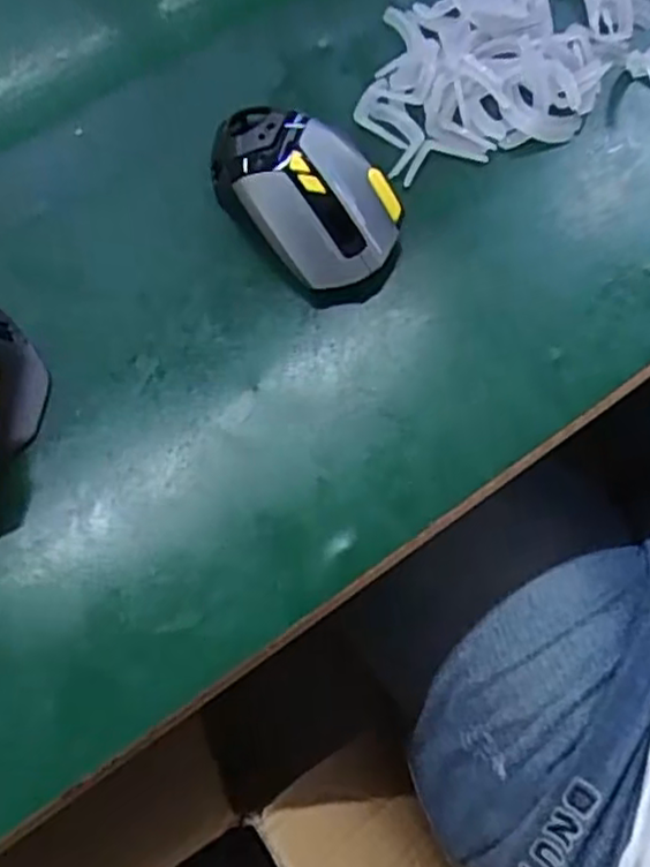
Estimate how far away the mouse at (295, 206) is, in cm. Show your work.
Opposite edges: (229, 116), (385, 280)
Real size ≈ 11.5 cm
Apparent size = √((385 - 229)² + (280 - 116)²) = 226 px
Focal length ≈ 780 px
Distance from the camera = focal length · real size / apparent size = 780 · 11.5 / 226 = 39.7 cm
